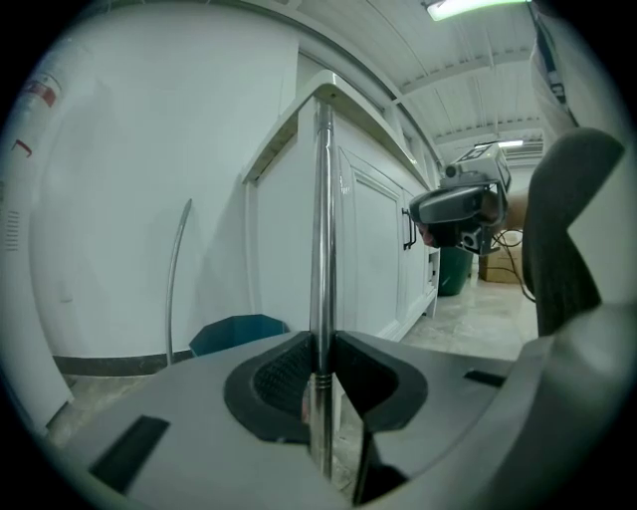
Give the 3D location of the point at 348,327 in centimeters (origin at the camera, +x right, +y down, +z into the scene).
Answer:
(5.2, 13.3, 25.8)

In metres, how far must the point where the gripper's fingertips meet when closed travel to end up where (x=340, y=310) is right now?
0.138

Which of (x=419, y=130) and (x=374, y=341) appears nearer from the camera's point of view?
(x=374, y=341)

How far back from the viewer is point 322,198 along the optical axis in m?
0.118

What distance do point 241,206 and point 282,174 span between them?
0.335 meters

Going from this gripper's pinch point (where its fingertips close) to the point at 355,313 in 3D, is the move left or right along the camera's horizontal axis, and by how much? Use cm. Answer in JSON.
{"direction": "right", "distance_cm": 5.9}

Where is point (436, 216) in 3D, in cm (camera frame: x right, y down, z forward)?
(13.2, -4.4, 14.4)

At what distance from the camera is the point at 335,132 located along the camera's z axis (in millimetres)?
225

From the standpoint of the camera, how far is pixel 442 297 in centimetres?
113.2

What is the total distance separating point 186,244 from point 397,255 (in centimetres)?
71.5

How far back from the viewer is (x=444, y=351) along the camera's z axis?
1.639 feet

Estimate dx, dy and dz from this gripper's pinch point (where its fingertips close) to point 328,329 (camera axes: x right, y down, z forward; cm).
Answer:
(-0.2, -0.2, -1.2)

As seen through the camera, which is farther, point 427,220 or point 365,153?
point 365,153

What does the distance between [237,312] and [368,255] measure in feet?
1.889

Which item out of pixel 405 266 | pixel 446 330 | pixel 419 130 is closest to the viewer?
pixel 405 266

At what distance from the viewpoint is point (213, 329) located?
13.10 inches

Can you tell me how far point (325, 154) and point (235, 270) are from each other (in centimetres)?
58.1

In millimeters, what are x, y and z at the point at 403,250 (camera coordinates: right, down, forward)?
(245, -13, 411)

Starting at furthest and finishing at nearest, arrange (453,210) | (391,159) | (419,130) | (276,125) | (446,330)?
(419,130)
(446,330)
(391,159)
(276,125)
(453,210)

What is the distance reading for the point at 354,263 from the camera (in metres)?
0.263

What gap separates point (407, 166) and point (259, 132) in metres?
0.691

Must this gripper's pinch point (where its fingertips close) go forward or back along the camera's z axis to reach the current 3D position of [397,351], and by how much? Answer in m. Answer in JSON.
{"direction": "back", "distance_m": 0.042}

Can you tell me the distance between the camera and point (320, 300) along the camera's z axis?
0.102 m

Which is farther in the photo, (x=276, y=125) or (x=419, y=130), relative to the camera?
(x=419, y=130)

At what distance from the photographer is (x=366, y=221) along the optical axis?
0.289 metres

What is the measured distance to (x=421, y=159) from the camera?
2150 millimetres

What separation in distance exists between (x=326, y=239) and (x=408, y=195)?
0.470m
